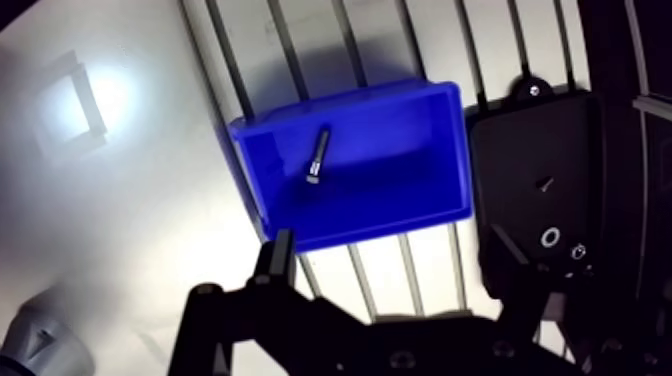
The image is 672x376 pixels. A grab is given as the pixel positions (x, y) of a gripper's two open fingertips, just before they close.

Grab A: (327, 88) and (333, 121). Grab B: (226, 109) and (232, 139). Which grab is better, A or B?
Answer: A

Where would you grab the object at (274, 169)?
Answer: [[352, 73], [361, 124]]

